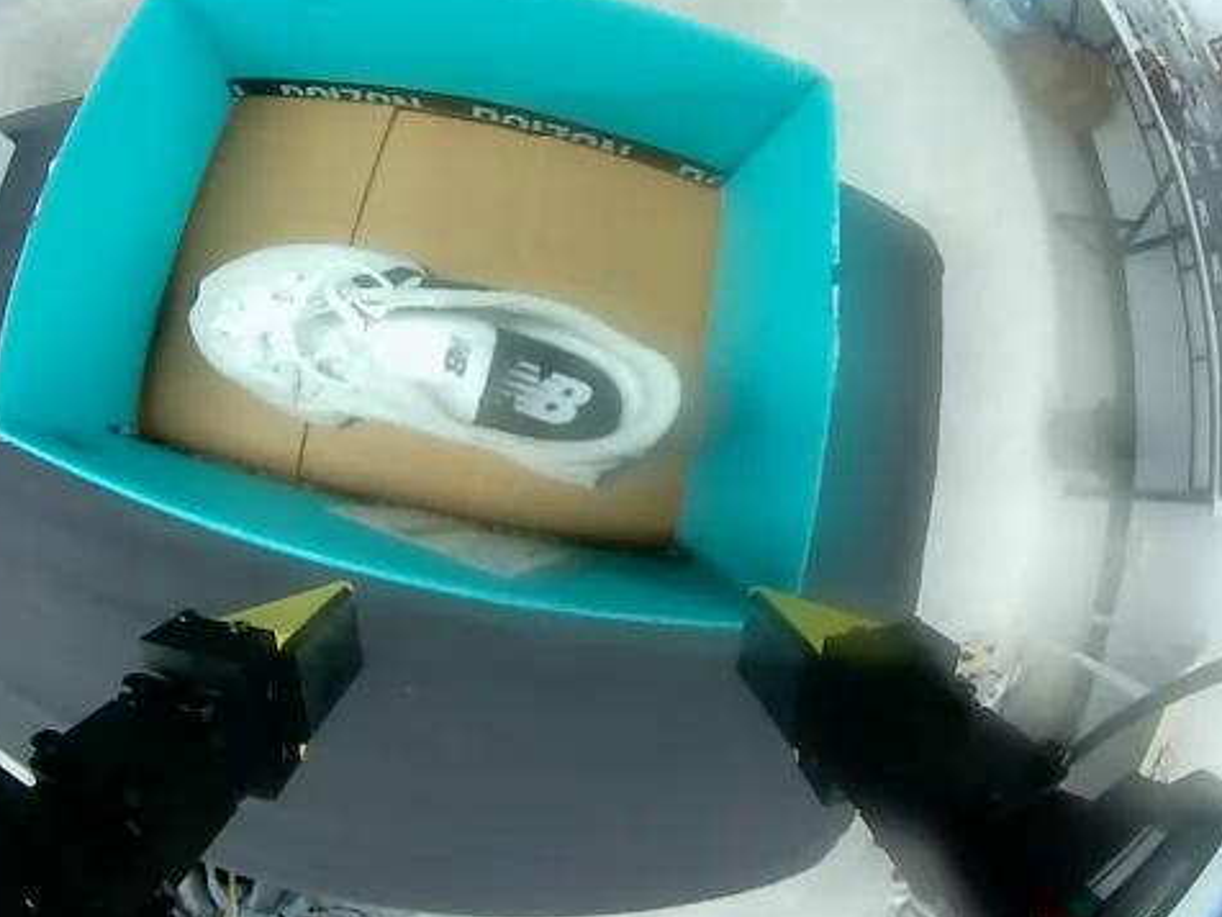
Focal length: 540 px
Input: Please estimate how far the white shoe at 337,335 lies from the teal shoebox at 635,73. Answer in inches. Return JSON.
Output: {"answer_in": 8.8}
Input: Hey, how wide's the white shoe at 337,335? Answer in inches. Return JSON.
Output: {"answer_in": 2.9}
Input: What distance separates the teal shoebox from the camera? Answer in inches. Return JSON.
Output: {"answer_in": 10.8}
